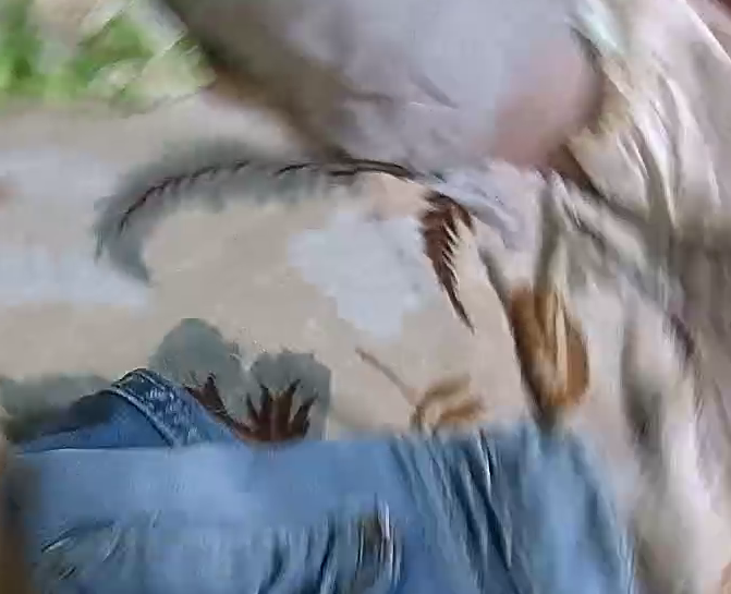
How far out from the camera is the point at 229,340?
290mm

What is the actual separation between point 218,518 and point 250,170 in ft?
0.88

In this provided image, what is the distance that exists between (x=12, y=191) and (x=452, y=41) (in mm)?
298

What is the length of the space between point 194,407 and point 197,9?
0.30 meters

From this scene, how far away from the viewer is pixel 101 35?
1.158 feet

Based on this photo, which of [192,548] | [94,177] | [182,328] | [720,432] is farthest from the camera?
[720,432]

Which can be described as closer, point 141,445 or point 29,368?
point 141,445

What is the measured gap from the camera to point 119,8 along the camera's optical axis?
0.35 m

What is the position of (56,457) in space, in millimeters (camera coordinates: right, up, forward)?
(-80, -41, 157)

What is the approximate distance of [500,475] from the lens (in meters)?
0.22

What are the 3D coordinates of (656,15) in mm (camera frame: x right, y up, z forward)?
(378, 353, 725)

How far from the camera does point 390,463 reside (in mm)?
202

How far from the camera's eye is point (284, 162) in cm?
41.6

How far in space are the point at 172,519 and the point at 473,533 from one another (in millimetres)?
96

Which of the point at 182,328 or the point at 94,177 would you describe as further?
the point at 94,177

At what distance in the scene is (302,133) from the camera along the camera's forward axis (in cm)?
45.0

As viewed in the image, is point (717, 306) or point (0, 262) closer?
point (0, 262)

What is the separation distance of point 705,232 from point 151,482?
0.79 meters

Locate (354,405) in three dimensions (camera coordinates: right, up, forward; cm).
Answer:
(-0.5, -5.0, 31.1)

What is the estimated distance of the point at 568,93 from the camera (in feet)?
2.25

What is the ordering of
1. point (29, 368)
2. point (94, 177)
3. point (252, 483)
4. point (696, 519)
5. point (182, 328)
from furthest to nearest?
1. point (696, 519)
2. point (94, 177)
3. point (182, 328)
4. point (29, 368)
5. point (252, 483)

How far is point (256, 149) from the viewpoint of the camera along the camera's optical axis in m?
0.41

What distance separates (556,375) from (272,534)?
31.3 centimetres
